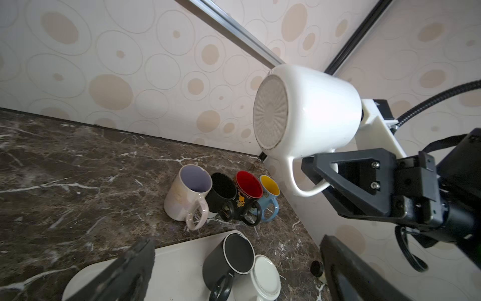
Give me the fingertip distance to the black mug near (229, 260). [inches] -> roughly 10.9 inches
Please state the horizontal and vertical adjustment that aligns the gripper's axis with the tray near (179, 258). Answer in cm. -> left by 12.7 centimeters and down by 27.7 centimeters
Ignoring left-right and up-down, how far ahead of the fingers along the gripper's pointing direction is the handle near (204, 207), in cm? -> roughly 23.1 centimeters
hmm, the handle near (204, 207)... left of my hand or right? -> left
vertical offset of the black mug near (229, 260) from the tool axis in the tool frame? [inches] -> down by 9.3 inches
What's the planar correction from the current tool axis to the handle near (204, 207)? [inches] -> left by 2.9 inches and down by 7.6 inches
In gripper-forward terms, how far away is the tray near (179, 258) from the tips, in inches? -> roughly 6.8 inches
